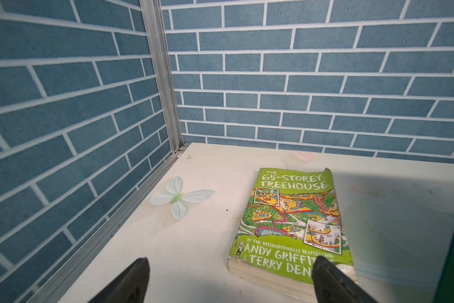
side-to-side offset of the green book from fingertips Roughly 78 millimetres right.
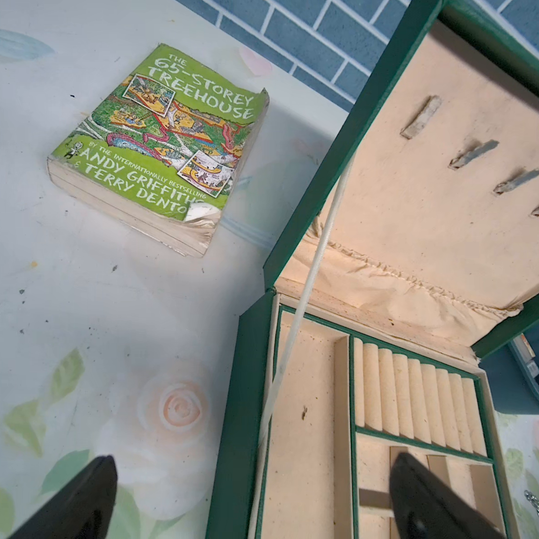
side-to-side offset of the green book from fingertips Roughly 84 millimetres left.
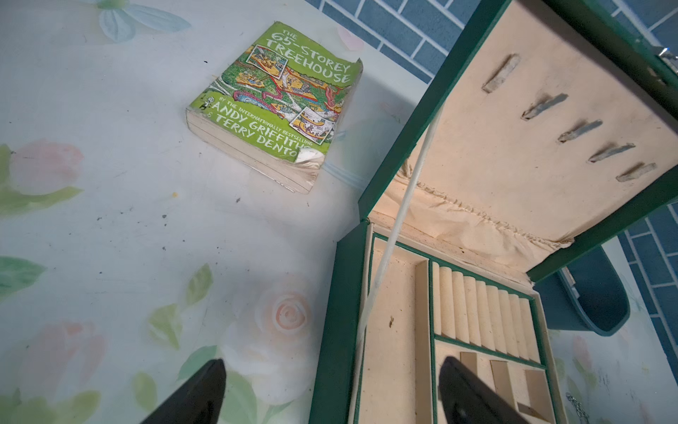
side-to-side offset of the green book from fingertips Roughly 66 millimetres left.
